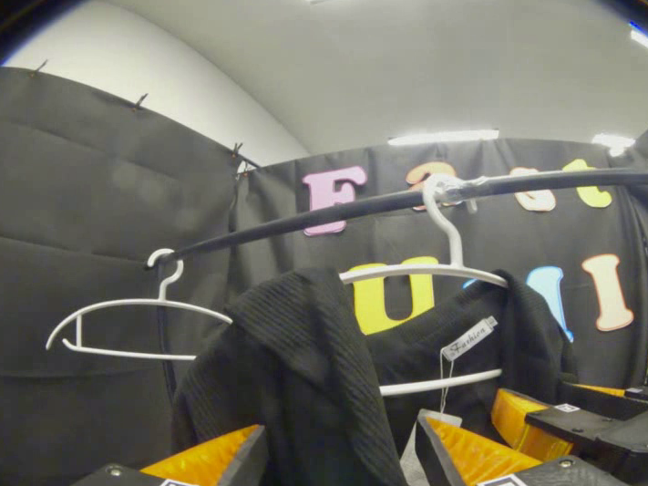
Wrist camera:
### Find the depth of the black rail located at (300, 222). Reply in plain English.
Looks like 1.1 ft.

### Depth check: is the spot at (416, 251) in front of the black knit garment located at (302, 377) from the camera's point of view? Return a boolean.
False

### depth from camera for the spot at (298, 95)
Reply in plain English.
Roughly 8.1 ft from the viewpoint.

